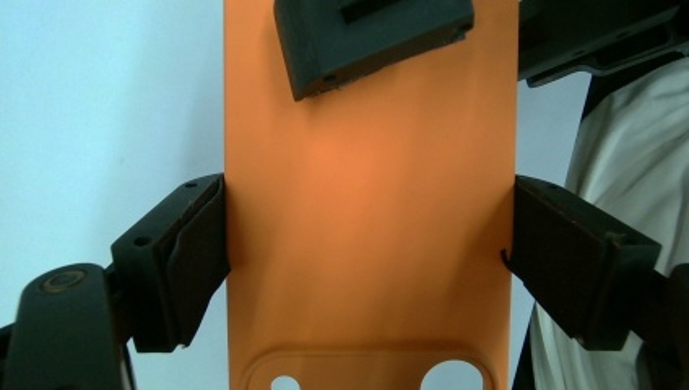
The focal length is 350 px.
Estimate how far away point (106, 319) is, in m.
0.05
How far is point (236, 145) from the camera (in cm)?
8.3
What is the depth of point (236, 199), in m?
0.08
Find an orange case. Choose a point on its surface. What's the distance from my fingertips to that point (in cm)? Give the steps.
Where the fingertips would meet: at (360, 179), depth: about 10.8 cm
Orange case: at (369, 166), depth: about 8.3 cm
Ahead = object depth - fingertip depth = 8.3 - 10.8 = -2.5 cm
Right of the fingertips: about 0.1 cm
Down from the fingertips: about -0.2 cm
Distance = sqrt(ahead^2 + right^2 + down^2) = sqrt((-2.5)^2 + 0.1^2 + (-0.2)^2) = 2.5 cm
